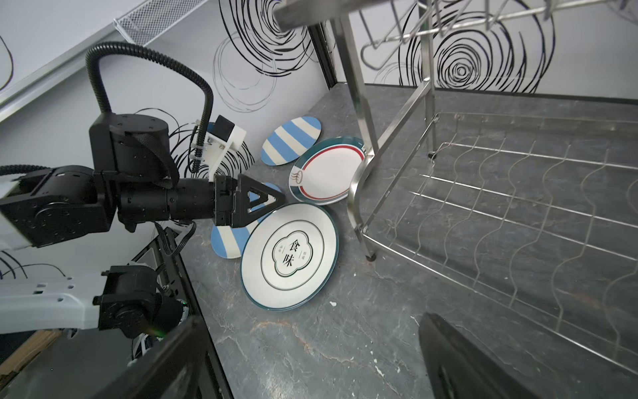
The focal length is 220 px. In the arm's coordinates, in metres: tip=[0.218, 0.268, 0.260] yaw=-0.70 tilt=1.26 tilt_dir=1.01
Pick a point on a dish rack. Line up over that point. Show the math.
Dish rack: at (526, 187)
Where the gripper would land: (395, 388)
Offset right in the picture ≈ 0.249 m
Offset up in the picture ≈ 0.209 m
Picture right, in the arm's axes = (cos(yaw), sin(yaw)) = (cos(-0.70), sin(-0.70)) = (0.765, -0.644)
Picture up, in the arm's axes = (-sin(yaw), cos(yaw)) = (0.644, 0.765)
Move = offset right * picture right + offset up * picture up = 0.249 * (0.765, -0.644) + 0.209 * (0.644, 0.765) = (0.325, 0.000) m
Target = tip + move = (0.218, 0.268) + (0.325, 0.000) = (0.543, 0.268) m
Length of the move = sqrt(0.325^2 + 0.000^2) = 0.325 m
Already lined up (within 0.02 m)? 0.325 >= 0.02, so no
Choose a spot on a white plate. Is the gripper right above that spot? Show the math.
White plate: at (291, 250)
Where the gripper would land: (395, 388)
Offset right in the picture ≈ -0.143 m
Offset up in the picture ≈ 0.204 m
Picture right, in the arm's axes = (cos(yaw), sin(yaw)) = (cos(-0.70), sin(-0.70)) = (0.765, -0.644)
Picture up, in the arm's axes = (-sin(yaw), cos(yaw)) = (0.644, 0.765)
Move = offset right * picture right + offset up * picture up = -0.143 * (0.765, -0.644) + 0.204 * (0.644, 0.765) = (0.022, 0.248) m
Target = tip + move = (0.218, 0.268) + (0.022, 0.248) = (0.240, 0.516) m
Length of the move = sqrt(0.022^2 + 0.248^2) = 0.249 m
Lined up (within 0.02 m)? 0.249 >= 0.02, so no
